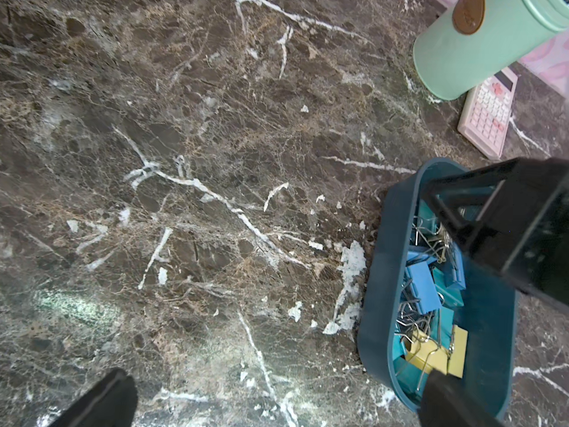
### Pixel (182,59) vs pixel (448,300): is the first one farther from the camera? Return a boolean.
false

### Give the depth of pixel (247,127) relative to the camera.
32 cm

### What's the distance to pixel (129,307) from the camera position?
25 cm

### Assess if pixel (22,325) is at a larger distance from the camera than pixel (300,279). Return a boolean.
false

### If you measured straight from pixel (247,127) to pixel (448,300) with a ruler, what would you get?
31 cm

